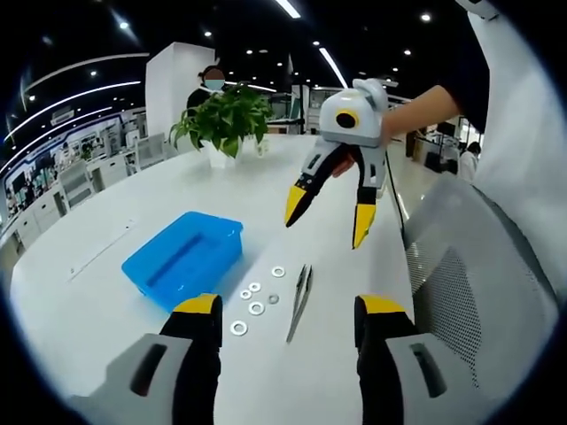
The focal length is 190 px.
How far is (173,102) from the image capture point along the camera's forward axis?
87.94 inches

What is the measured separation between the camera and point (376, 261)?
0.275 meters

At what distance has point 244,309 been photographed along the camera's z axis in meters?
0.204

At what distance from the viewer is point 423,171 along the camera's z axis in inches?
150.02

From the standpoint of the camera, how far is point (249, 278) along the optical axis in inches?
9.86

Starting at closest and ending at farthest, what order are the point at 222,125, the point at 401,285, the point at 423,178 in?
the point at 401,285
the point at 222,125
the point at 423,178

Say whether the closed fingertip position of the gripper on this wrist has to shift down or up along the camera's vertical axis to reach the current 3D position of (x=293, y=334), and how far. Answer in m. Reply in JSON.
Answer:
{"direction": "down", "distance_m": 0.076}

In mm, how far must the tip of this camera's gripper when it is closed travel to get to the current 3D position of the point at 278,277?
142

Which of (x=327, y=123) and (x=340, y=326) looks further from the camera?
(x=327, y=123)

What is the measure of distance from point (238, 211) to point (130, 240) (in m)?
0.268

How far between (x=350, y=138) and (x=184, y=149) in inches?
119.89

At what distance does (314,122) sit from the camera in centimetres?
519.6

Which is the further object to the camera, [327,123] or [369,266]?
[369,266]

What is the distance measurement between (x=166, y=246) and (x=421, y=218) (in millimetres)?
478

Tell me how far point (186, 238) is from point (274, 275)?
174mm

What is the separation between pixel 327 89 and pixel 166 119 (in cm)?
437.3

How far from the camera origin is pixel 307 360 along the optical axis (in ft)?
0.484

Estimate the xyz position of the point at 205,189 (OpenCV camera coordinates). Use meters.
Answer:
(-0.248, -0.074, 0.530)

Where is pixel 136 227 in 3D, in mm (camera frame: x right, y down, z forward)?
(-362, 34, 342)

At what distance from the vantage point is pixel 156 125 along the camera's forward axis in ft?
8.272

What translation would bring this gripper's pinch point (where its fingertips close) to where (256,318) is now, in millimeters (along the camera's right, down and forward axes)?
(-40, 66, 79)

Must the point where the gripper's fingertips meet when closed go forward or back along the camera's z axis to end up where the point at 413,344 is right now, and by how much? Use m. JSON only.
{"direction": "back", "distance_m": 0.069}

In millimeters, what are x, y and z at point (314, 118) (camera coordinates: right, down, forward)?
(804, -2866, 5096)

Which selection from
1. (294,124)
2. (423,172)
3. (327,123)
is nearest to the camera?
(327,123)

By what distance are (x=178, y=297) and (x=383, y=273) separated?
0.278 meters

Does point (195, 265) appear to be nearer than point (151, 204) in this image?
Yes

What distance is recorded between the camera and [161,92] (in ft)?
7.107
